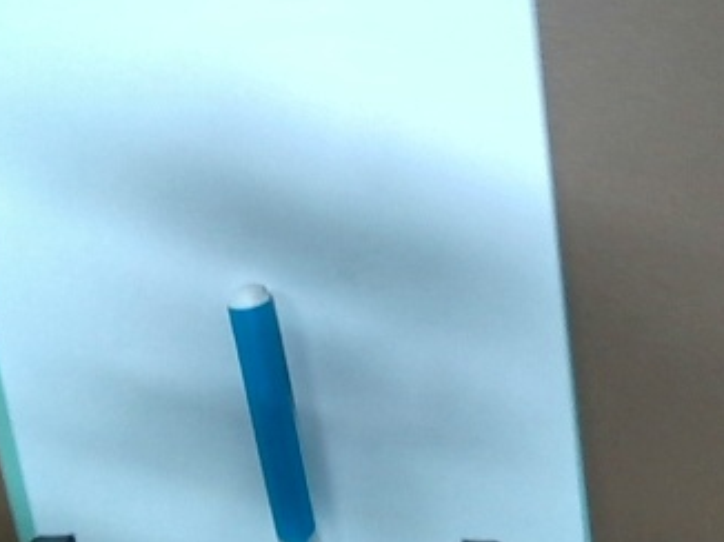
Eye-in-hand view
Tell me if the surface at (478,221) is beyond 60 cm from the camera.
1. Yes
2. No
2.

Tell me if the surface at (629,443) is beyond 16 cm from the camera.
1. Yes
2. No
1.

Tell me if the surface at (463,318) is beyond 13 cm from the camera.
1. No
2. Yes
2.

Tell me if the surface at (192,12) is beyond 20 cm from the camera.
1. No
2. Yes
2.

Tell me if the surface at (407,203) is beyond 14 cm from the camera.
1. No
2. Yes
2.

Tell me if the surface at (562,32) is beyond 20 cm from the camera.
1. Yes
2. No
1.

